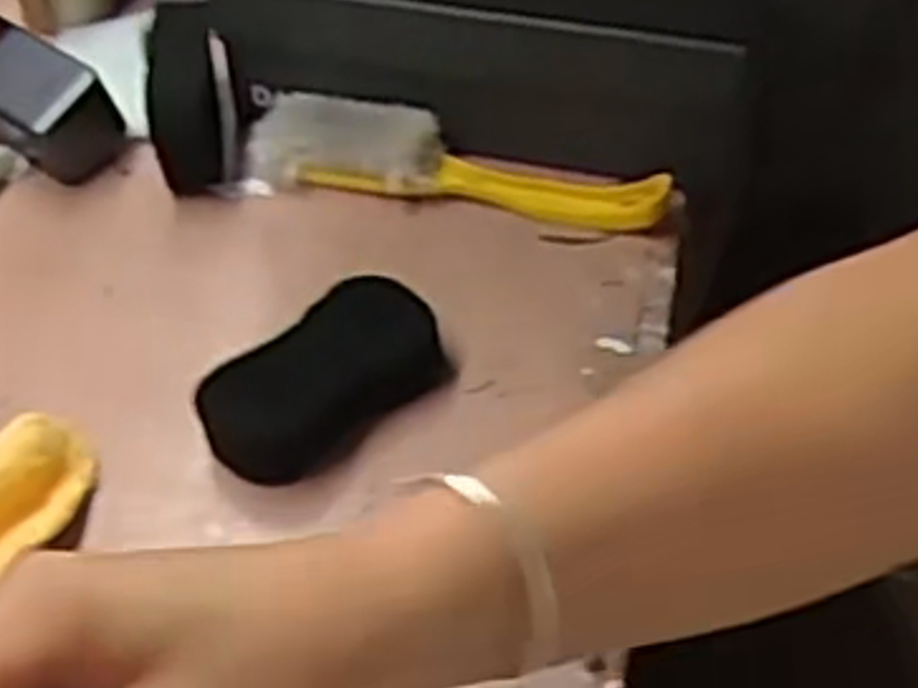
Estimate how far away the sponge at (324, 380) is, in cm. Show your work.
Opposite edges: (214, 459), (431, 308)
Actual span across the line of sight ≈ 13.0 cm
Span in pixels = √((431 - 214)² + (459 - 308)²) = 264 px
Focal length ≈ 1450 px
Depth = focal length · actual span / span in pixels = 1450 · 13.0 / 264 = 71.4 cm
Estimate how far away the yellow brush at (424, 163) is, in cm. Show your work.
Opposite edges: (250, 134), (679, 201)
Actual span across the line of sight ≈ 24.2 cm
Span in pixels = √((679 - 250)² + (201 - 134)²) = 434 px
Depth = focal length · actual span / span in pixels = 1450 · 24.2 / 434 = 80.9 cm
